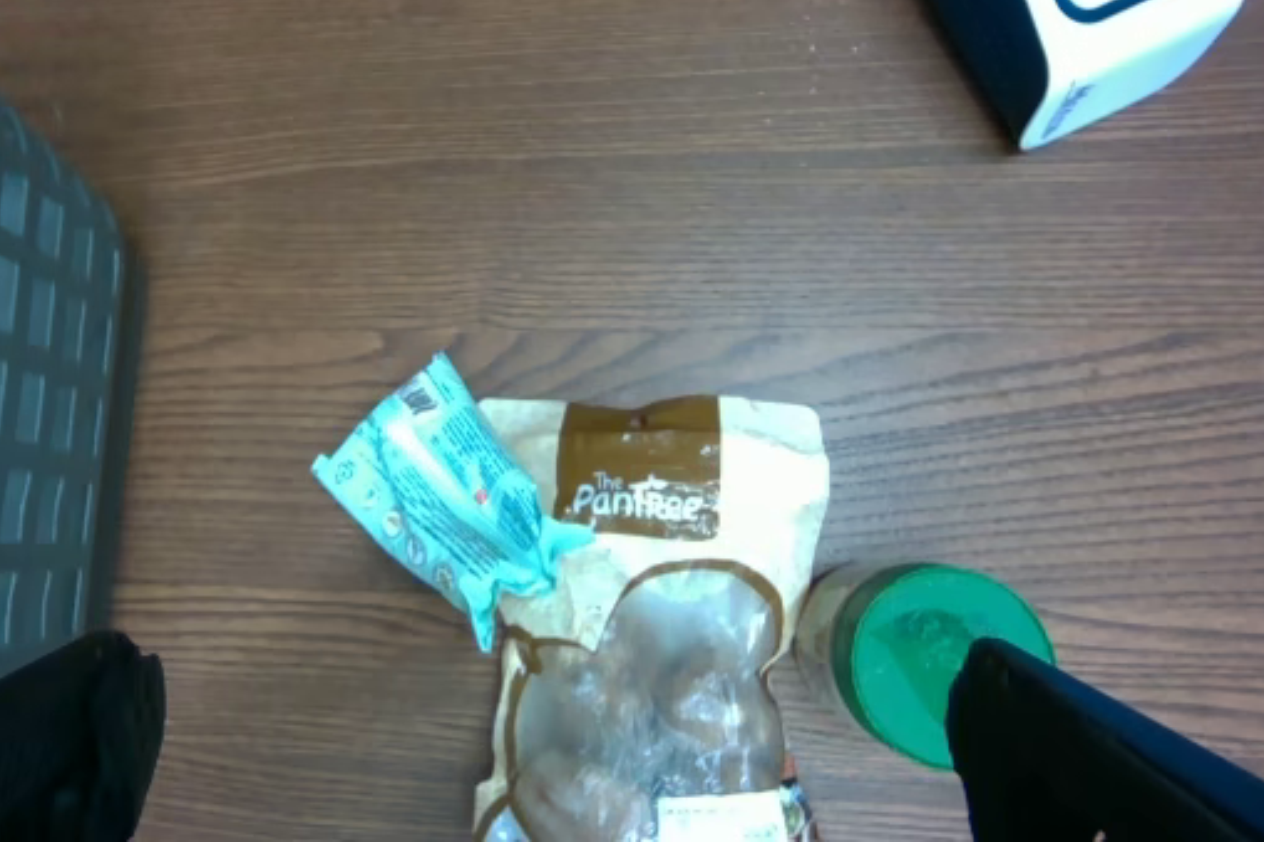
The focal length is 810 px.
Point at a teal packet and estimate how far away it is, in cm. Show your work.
Location: (423, 478)
Opposite edges: (398, 559), (509, 456)
Size in pixels = sqrt((509 - 398)**2 + (559 - 456)**2) = 151 px
Actual size ~ 6.3 cm
Distance from the camera = focal length * actual size / size in pixels = 810 * 6.3 / 151 = 33.8 cm
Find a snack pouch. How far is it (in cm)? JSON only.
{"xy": [639, 733], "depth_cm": 31.2}
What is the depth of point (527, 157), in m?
0.401
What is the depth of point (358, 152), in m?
0.410
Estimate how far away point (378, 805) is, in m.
0.349
